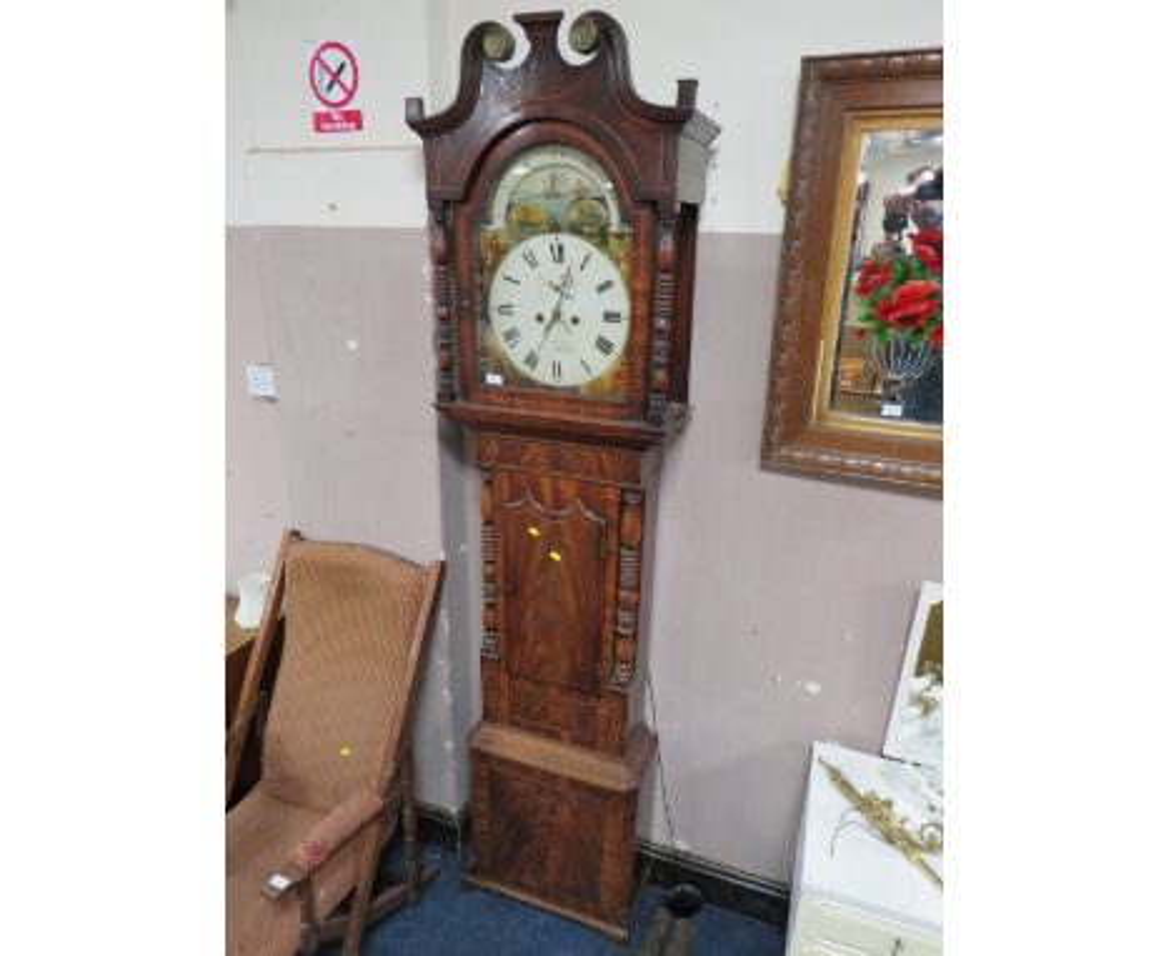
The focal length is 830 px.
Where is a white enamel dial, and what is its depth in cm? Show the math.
Position in the image: (559, 309)
Edge pixels: (536, 236), (584, 384)
Apparent size = sqrt((584 - 536)^2 + (384 - 236)^2) = 156 px
Actual size ≈ 32.4 cm
Depth = focal length * actual size / apparent size = 830 * 32.4 / 156 = 172.4 cm
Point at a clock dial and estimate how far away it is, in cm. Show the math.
Position in the image: (556, 279)
Edge pixels: (551, 143), (561, 391)
Apparent size = sqrt((561 - 551)^2 + (391 - 143)^2) = 248 px
Actual size ≈ 51.2 cm
Depth = focal length * actual size / apparent size = 830 * 51.2 / 248 = 171.4 cm
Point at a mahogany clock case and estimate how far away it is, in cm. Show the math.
Position in the image: (566, 464)
Edge pixels: (559, 13), (566, 914)
Apparent size = sqrt((566 - 559)^2 + (914 - 13)^2) = 901 px
Actual size ≈ 203.6 cm
Depth = focal length * actual size / apparent size = 830 * 203.6 / 901 = 187.6 cm
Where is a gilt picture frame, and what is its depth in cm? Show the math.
Position in the image: (861, 276)
Edge pixels: (851, 476), (871, 56)
Apparent size = sqrt((871 - 851)^2 + (476 - 56)^2) = 420 px
Actual size ≈ 87.0 cm
Depth = focal length * actual size / apparent size = 830 * 87.0 / 420 = 171.9 cm
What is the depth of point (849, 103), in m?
1.62
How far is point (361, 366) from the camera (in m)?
2.10
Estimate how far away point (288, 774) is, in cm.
225.4
